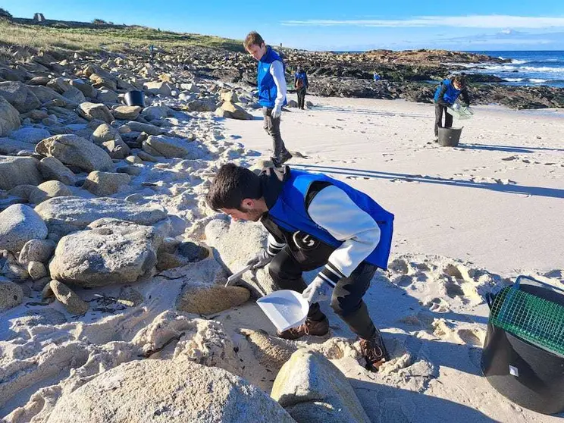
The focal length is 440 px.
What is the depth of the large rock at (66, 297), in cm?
277.0
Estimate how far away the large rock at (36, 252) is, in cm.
310.0
